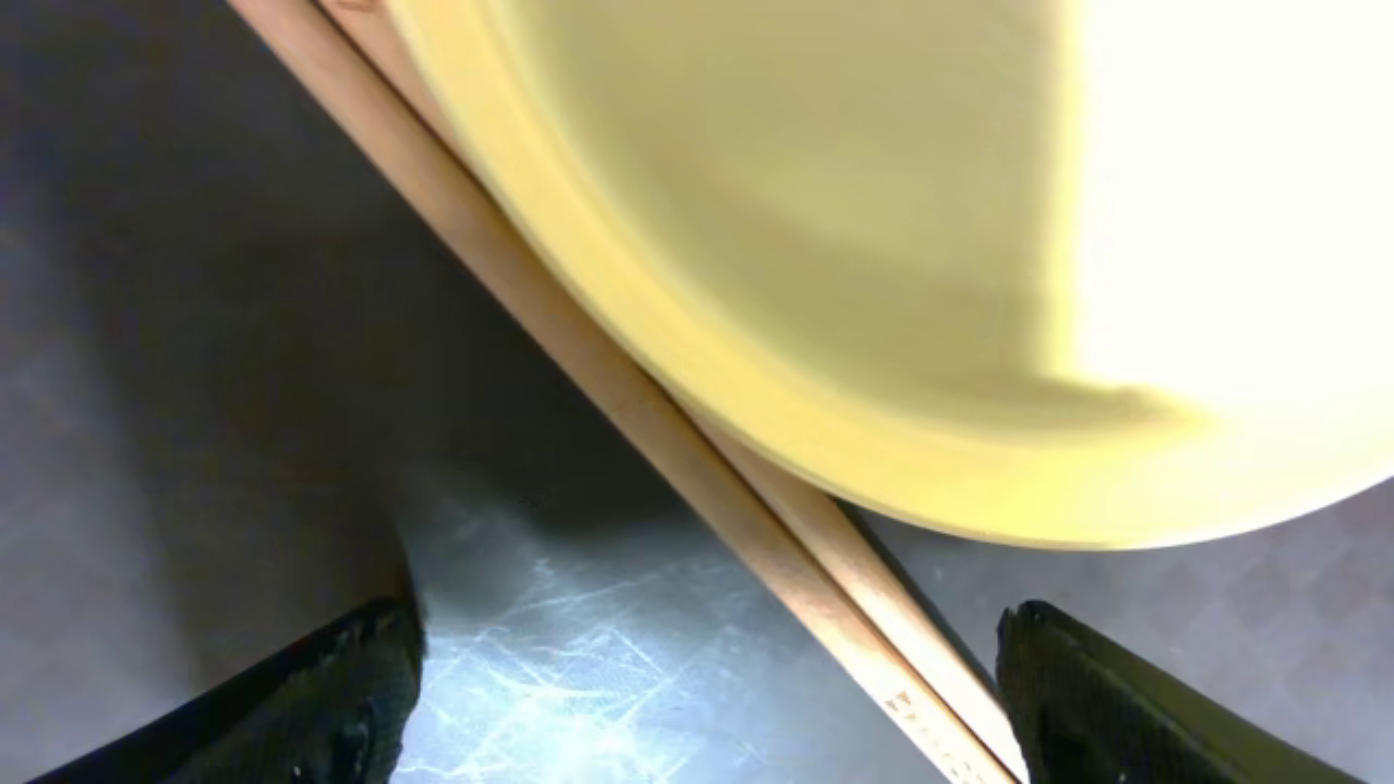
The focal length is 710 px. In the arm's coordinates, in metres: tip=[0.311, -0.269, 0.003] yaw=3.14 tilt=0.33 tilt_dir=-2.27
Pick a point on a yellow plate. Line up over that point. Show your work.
Yellow plate: pixel (974, 236)
Spot straight below the gripper: (681, 605)
Offset right in the image ≈ 0.042 m
Offset up in the image ≈ 0.054 m
Image right, in the arm's axes = (cos(yaw), sin(yaw)) = (cos(3.14), sin(3.14)) = (-1.000, 0.002)
Image up, in the arm's axes = (-sin(yaw), cos(yaw)) = (-0.002, -1.000)
Move = offset right * image right + offset up * image up = 0.042 * (-1.000, 0.002) + 0.054 * (-0.002, -1.000) = (-0.042, -0.054) m
Target = tip + move = (0.311, -0.269) + (-0.042, -0.054) = (0.269, -0.323) m
Distance to move = sqrt((-0.042)^2 + (-0.054)^2) = 0.068 m
Lined up already (within 0.02 m)? 0.068 >= 0.02, so no
